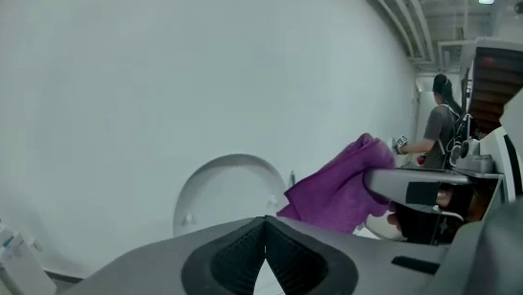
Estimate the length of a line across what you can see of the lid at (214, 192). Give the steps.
True size ≈ 32.8 cm
Edge pixels: (177, 201), (281, 177)
Apparent size = sqrt((281 - 177)^2 + (201 - 177)^2) = 107 px
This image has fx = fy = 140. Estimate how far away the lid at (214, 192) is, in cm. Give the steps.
Depth = focal length * true size / apparent size = 140 * 32.8 / 107 = 42.9 cm
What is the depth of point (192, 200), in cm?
37.2
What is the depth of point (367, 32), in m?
1.01
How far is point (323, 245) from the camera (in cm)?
6.4
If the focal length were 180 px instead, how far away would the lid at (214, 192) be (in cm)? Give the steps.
Depth = focal length * true size / apparent size = 180 * 32.8 / 107 = 55.2 cm
